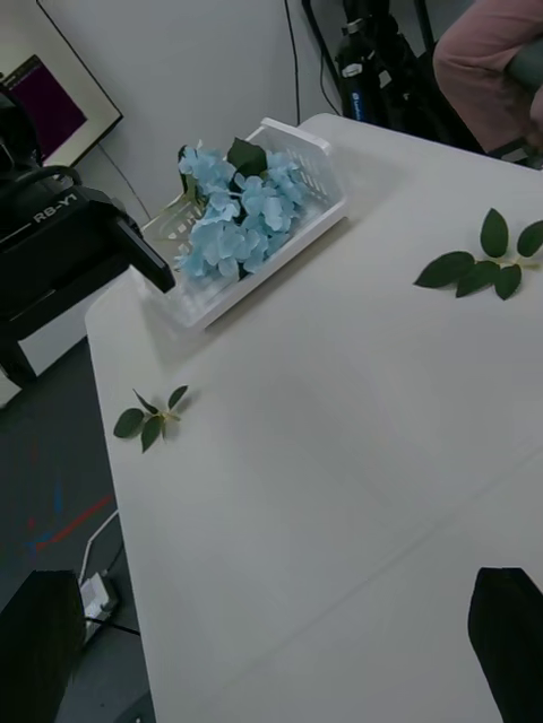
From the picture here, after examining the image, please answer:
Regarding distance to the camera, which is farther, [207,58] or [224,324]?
[207,58]

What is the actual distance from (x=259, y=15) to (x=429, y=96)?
4.582 feet

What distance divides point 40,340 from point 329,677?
2.579m

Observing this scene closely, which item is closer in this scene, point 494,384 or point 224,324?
point 494,384

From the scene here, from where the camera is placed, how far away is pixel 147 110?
2.036 metres

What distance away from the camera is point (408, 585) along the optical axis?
1.252ft

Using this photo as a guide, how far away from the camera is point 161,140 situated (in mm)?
2132

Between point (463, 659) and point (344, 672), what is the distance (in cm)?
9.7

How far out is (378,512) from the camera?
1.413ft

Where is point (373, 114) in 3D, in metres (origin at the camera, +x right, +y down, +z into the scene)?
(0.251, -0.576, 1.021)

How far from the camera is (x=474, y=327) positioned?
491mm

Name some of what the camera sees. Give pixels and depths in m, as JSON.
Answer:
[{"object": "blue flowers", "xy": [239, 215], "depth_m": 0.721}]

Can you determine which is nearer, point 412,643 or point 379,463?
point 412,643

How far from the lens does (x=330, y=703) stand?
362 mm

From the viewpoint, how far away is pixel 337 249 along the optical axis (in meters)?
0.694

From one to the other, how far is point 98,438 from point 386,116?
173.4 cm

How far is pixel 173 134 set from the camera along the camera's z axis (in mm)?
2139

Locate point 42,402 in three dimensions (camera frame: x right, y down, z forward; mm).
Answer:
(-1263, 225, 2504)
